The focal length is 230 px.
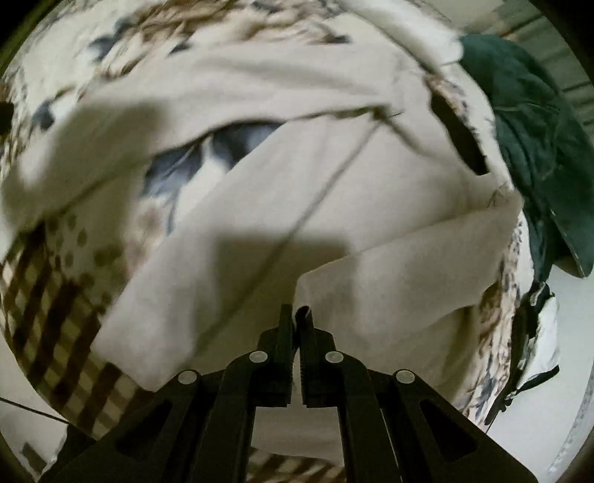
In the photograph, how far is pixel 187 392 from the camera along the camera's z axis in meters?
0.058

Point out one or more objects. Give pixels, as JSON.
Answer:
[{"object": "dark green garment", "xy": [531, 148]}]

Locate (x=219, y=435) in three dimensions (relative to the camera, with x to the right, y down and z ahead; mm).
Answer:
(-18, 46, 41)

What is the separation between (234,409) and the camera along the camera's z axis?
0.169 ft

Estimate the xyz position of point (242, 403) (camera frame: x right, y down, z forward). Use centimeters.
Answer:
(-1.4, 4.3, 5.4)

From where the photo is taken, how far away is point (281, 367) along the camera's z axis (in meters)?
0.074

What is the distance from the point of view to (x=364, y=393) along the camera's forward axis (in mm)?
57

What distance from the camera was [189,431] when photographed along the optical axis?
0.150 feet

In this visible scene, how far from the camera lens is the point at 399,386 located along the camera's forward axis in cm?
5.9

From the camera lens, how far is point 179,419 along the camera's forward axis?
0.150 feet

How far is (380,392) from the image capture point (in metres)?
0.062
